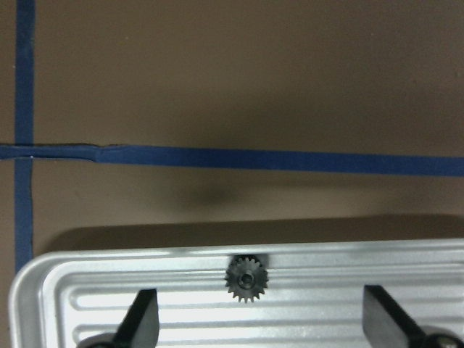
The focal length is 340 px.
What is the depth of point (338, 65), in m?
0.169
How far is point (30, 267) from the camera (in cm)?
16.7
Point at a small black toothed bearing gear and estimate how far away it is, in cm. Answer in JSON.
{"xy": [247, 279], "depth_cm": 16.3}
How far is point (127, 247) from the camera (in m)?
0.178
